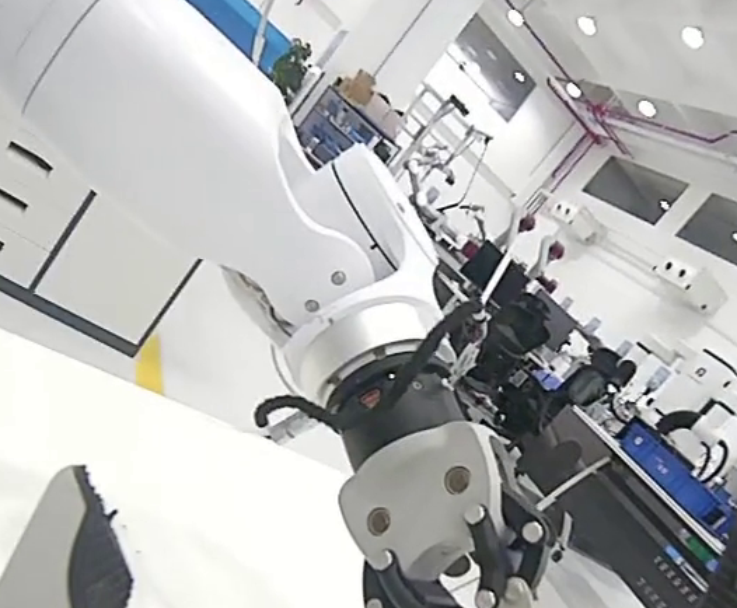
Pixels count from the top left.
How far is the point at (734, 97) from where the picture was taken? 5.5 m
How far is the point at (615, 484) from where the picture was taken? 3.3 m
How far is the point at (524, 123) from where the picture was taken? 6.2 m
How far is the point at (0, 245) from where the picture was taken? 2.2 m
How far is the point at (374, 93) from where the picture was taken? 5.3 m
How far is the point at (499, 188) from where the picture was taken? 6.0 m
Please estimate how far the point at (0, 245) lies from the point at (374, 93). 3.6 m
